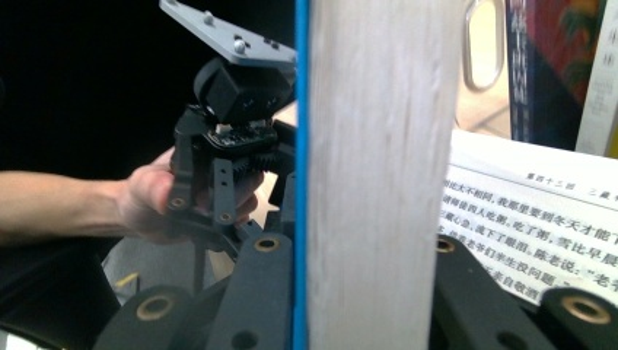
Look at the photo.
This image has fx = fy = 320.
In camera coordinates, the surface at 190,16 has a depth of 167 millimetres.
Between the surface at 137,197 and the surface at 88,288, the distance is 218 millimetres.
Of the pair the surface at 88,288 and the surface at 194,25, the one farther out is the surface at 88,288.
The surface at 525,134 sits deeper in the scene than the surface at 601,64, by 38 millimetres.
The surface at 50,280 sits 315 millimetres from the camera.
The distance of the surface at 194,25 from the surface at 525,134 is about 195 millimetres.
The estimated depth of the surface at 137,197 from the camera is 208 millimetres.
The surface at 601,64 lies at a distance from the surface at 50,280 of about 457 millimetres.
